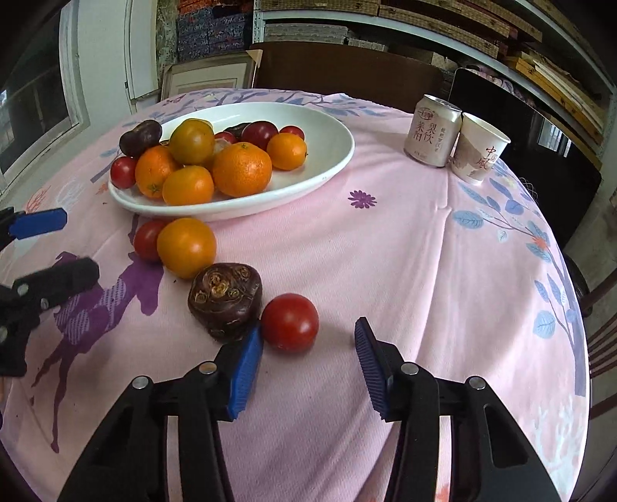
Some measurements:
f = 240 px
Suppose a caption reads 'the orange at 243,168 appears on the right side of the paper cup'. Is the caption in error?
yes

If someone looked at this image through the back of the sheet, on which side of the paper cup would they see the red tomato at 290,319, right or left?
right

Would it be accurate to say the red tomato at 290,319 is farther from the camera than the paper cup?
no

If you convert top-origin pixel y to y-up coordinates using y' = height - y, which has the smaller y', the red tomato at 290,319 or the paper cup?
the red tomato

Pulled directly away from the camera, would the paper cup lead the way ahead of the red tomato at 290,319?
yes

